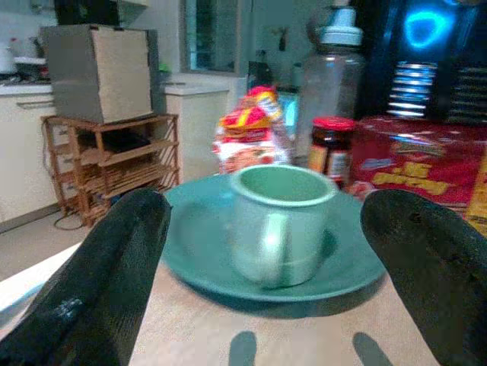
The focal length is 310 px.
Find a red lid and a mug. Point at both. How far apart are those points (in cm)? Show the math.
Red lid: at (335, 123), depth ≈ 40.4 cm
Mug: at (281, 209), depth ≈ 20.9 cm
Offset across the image ≈ 13.3 cm
Depth offset = 40.4 - 20.9 = 19.5 cm
Straight-line distance = √(offset across the image² + depth offset²) = √(13.3² + 19.5²) = 23.6 cm
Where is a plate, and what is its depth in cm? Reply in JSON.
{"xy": [196, 249], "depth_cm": 27.4}
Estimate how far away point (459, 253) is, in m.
0.064
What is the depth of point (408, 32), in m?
0.448
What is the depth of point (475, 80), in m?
0.429
